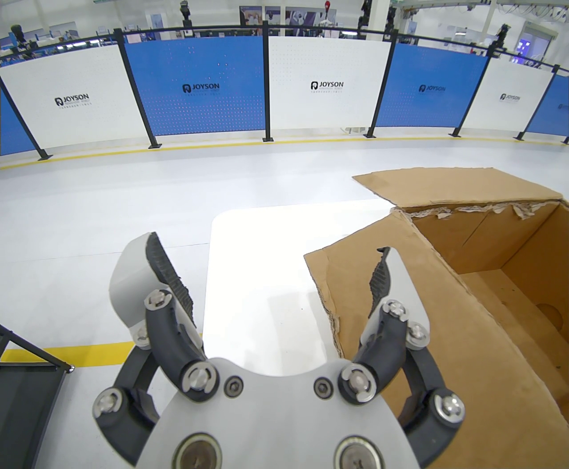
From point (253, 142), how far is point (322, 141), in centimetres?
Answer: 89.3
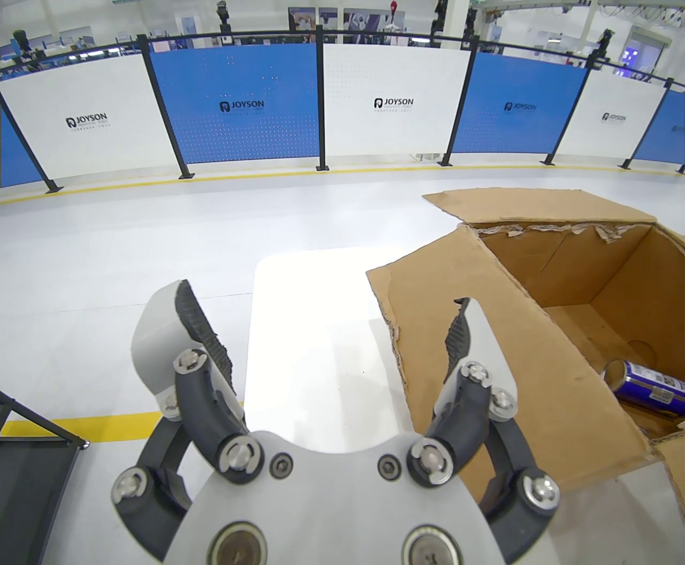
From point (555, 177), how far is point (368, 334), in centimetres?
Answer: 371.4
